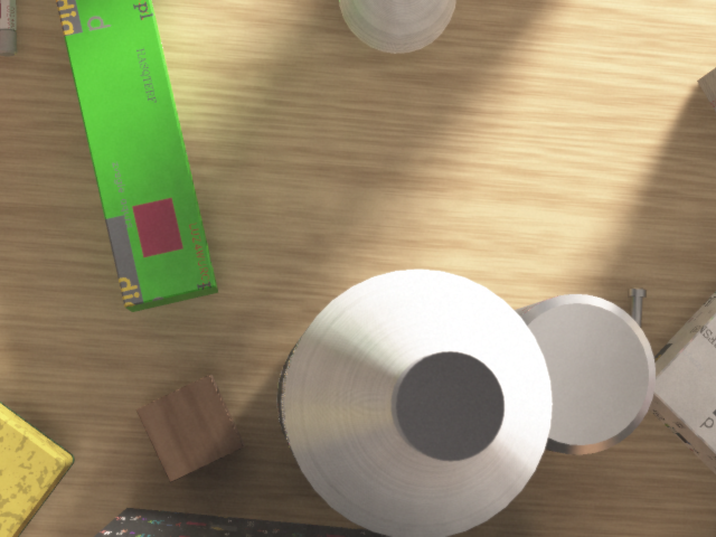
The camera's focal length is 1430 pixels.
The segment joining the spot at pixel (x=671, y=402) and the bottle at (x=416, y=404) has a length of 31.0 cm.
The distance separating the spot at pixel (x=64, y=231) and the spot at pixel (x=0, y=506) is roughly 13.6 cm.
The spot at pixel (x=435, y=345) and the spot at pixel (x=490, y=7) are 34.1 cm apart.
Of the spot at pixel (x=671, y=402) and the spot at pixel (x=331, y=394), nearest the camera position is the spot at pixel (x=331, y=394).
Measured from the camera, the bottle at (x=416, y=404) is 38.8 cm away.
